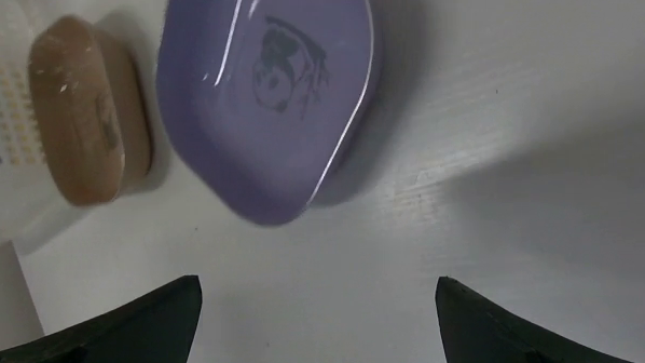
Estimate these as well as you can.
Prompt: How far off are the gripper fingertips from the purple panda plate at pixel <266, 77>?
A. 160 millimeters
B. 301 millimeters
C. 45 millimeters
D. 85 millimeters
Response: A

